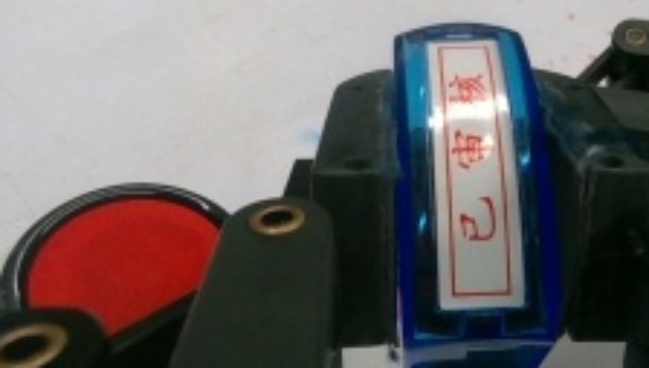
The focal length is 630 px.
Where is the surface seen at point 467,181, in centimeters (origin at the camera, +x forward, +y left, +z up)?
(8.9, -2.1, 0.0)

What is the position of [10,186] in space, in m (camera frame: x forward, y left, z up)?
(0.223, 0.100, -0.001)

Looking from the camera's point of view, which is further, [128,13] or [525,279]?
[128,13]

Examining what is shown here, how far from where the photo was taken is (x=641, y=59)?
13.1 centimetres

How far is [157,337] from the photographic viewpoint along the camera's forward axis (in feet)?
0.25

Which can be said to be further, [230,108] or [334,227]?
[230,108]

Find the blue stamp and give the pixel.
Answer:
(473, 210)

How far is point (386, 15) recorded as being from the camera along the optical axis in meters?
0.33

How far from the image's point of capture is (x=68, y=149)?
0.777 feet

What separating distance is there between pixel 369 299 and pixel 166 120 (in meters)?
0.18

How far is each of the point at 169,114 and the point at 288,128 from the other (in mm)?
46

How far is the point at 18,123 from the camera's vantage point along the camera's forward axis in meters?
0.24

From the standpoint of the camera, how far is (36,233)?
199 mm

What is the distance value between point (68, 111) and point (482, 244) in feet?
0.66

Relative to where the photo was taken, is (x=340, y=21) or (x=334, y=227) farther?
(x=340, y=21)

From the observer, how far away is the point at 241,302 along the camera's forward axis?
0.216ft

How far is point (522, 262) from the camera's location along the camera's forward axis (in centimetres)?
8.6

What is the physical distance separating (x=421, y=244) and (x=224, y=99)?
0.627 ft
